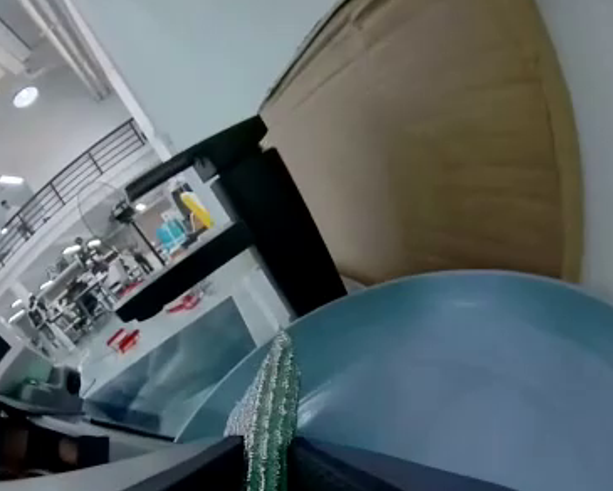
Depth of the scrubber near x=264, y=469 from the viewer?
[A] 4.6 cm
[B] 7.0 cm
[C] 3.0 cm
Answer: B
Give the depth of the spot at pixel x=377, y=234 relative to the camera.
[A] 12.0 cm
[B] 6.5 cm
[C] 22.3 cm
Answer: C
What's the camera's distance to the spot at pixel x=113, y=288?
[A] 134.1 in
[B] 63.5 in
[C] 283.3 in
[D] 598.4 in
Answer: A
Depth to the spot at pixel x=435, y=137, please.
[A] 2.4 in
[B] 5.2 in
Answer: B
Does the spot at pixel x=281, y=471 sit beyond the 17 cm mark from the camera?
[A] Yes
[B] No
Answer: B
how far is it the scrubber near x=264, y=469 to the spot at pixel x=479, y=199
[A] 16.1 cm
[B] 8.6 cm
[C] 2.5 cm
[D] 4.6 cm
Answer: A
